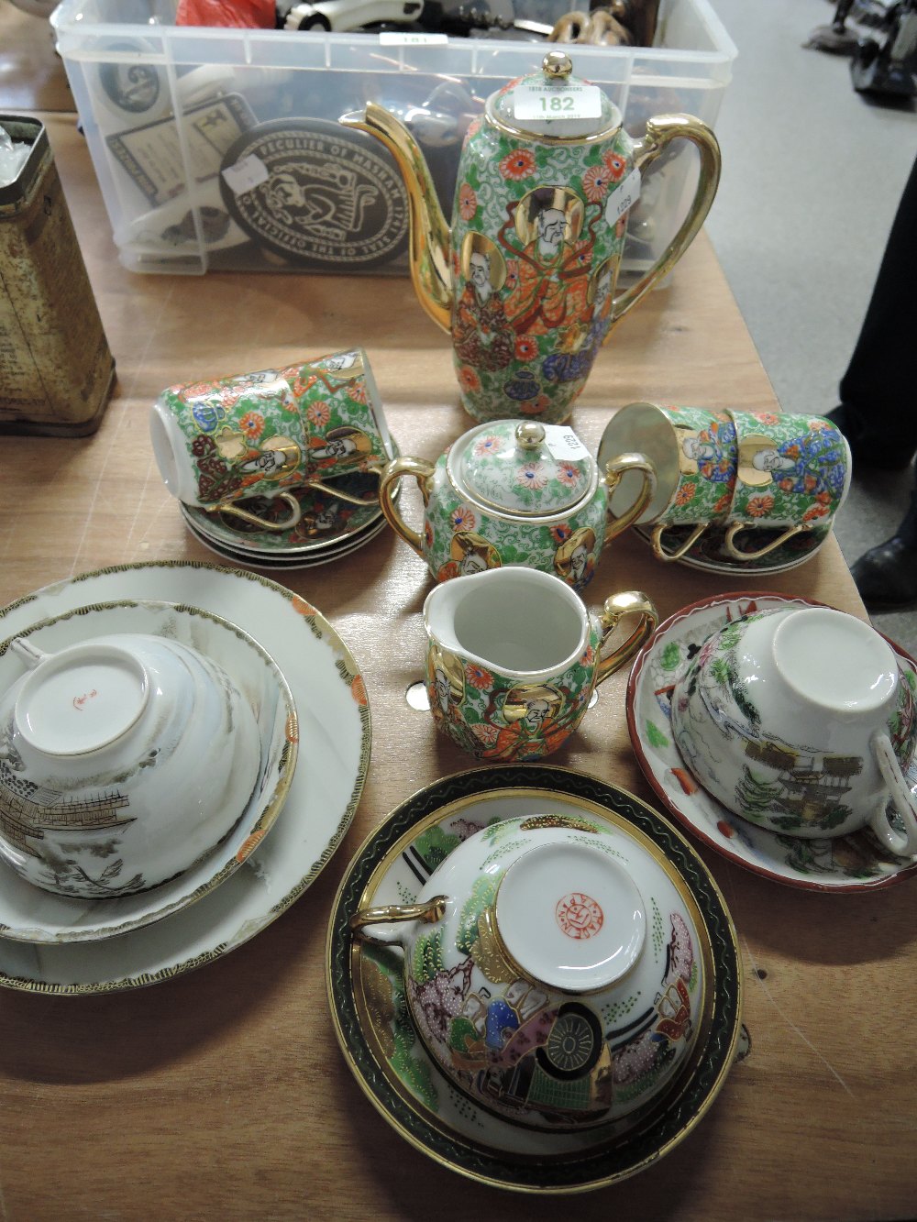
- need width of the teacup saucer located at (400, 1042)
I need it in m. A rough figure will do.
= 0.15
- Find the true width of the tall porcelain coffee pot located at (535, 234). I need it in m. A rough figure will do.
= 0.17
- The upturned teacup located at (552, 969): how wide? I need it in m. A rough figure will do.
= 0.10
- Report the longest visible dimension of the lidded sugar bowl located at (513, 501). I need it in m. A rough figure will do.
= 0.11
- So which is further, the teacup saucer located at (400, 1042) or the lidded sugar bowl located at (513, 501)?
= lidded sugar bowl
